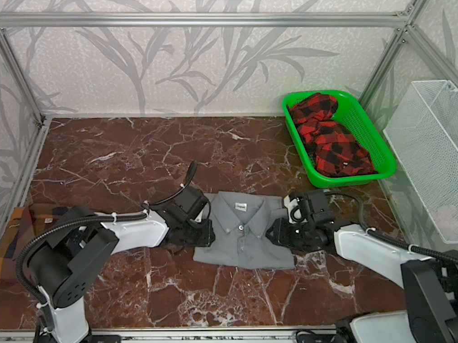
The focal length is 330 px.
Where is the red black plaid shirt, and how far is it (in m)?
(334, 151), 1.067 m
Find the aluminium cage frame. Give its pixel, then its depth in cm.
(3, 21), 96.2 cm
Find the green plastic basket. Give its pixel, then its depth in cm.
(349, 114), 118.2 cm
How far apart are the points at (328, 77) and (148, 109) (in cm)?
65.9
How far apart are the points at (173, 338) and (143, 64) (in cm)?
81.2
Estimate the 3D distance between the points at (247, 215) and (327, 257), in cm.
23.8
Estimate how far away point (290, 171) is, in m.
1.091
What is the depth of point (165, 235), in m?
0.680
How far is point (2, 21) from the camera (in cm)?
96.2
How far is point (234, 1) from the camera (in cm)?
95.6
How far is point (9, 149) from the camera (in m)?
1.111
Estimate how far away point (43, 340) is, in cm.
76.6
